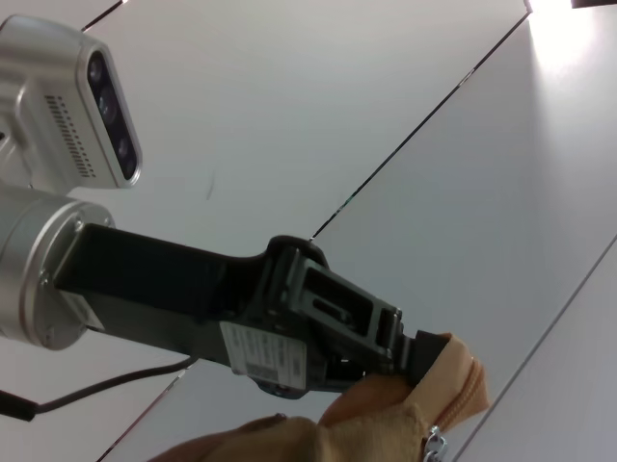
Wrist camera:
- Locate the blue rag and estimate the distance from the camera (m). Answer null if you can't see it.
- null
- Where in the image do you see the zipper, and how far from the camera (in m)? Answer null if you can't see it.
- (x=453, y=409), 0.199 meters
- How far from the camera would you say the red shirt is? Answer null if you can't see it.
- null
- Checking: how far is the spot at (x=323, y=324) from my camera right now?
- 0.190 meters.
